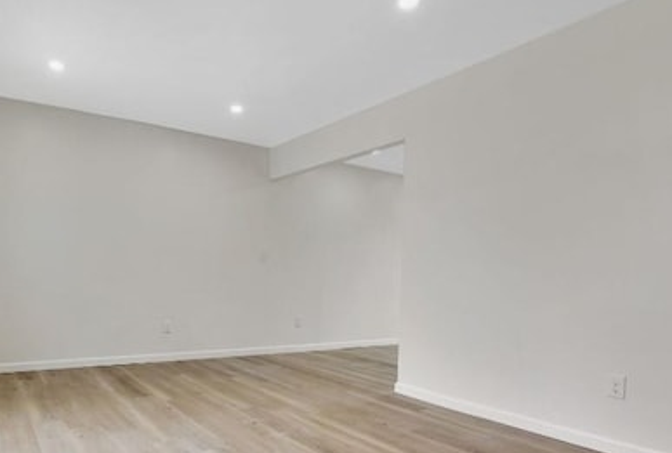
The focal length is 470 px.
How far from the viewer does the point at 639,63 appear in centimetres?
299

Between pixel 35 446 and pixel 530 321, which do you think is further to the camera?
pixel 530 321

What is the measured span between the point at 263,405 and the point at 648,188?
2667 millimetres

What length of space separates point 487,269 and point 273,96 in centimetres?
225

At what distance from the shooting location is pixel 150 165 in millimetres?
4742

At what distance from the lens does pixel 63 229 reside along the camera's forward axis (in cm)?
411

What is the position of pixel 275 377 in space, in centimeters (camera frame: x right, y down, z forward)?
(-59, 142, 423)

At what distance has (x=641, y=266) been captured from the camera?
113 inches

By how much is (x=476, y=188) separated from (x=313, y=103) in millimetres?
1642

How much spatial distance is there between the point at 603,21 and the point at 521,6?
49 cm

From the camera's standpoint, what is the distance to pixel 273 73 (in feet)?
12.2

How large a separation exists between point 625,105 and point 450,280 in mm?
1465

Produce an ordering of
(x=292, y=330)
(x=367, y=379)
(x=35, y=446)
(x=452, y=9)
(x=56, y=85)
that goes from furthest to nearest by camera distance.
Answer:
(x=292, y=330), (x=367, y=379), (x=56, y=85), (x=452, y=9), (x=35, y=446)

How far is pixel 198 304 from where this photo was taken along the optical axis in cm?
498

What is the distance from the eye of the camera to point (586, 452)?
9.24 feet

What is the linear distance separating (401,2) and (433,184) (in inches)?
56.9

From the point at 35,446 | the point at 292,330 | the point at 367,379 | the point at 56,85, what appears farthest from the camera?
the point at 292,330

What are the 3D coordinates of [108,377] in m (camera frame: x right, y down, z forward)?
(-2.04, 1.35, 3.79)

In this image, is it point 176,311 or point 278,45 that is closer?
point 278,45

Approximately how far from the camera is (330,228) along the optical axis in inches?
246

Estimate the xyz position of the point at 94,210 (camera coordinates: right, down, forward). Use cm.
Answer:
(-241, -16, 432)

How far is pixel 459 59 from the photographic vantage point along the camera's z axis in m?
3.62

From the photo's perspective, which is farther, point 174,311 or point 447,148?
point 174,311
